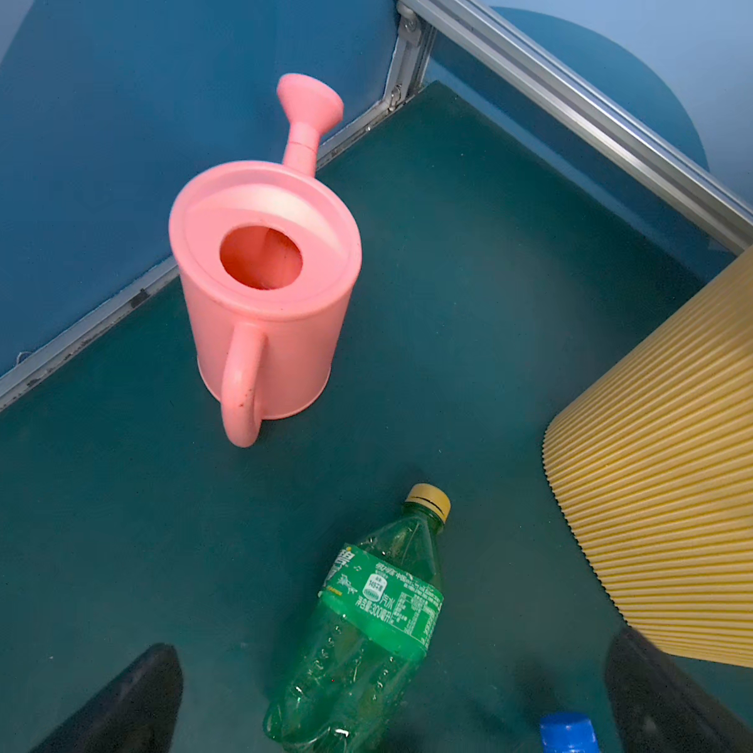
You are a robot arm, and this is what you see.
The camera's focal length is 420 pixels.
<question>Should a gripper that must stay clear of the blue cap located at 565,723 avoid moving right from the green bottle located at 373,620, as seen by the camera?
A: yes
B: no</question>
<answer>A</answer>
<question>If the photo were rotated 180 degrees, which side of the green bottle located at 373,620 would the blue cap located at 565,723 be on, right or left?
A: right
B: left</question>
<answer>B</answer>
